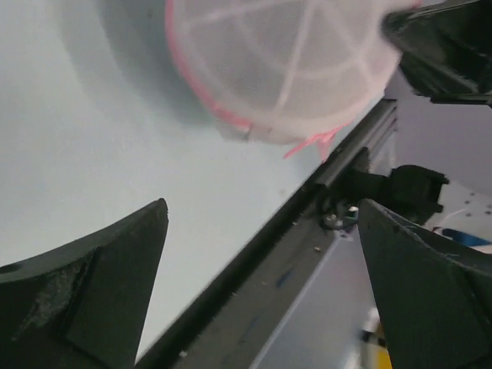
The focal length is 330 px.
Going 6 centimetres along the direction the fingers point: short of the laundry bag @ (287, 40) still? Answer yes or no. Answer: yes
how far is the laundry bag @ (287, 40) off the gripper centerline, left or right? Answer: 1.4 centimetres to the right
